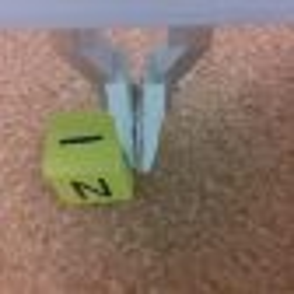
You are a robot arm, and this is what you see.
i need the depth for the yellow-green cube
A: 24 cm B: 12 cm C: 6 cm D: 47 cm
A
